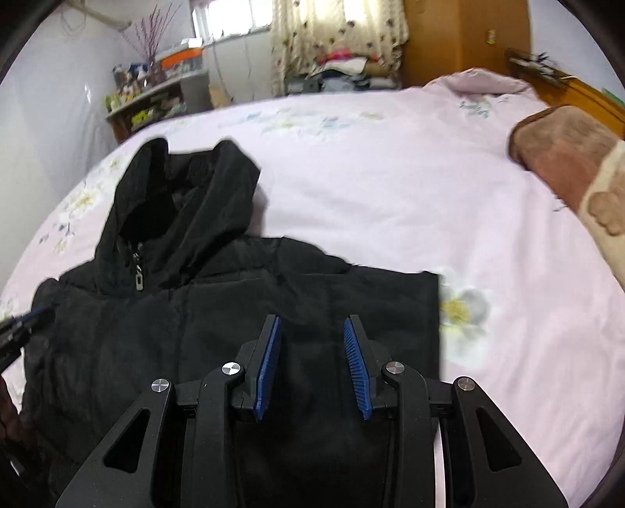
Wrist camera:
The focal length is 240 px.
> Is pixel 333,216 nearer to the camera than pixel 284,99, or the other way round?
Pixel 333,216.
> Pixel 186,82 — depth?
102.3 centimetres.
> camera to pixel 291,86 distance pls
119.1 centimetres.
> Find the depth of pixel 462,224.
23.1 centimetres.
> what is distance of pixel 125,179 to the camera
26.4 centimetres.
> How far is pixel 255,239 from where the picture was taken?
22.5 centimetres.
